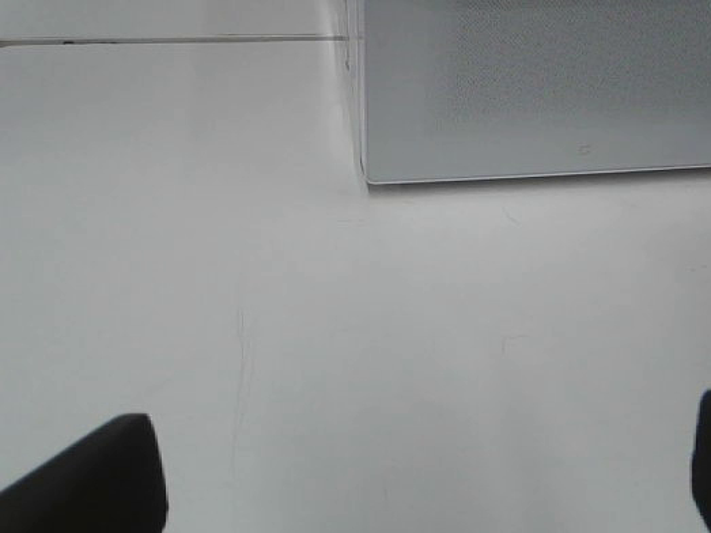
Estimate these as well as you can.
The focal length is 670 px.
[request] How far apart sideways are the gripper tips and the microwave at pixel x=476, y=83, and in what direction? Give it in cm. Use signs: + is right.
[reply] 3.6
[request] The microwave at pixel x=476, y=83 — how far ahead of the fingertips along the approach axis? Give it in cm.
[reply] 38.8
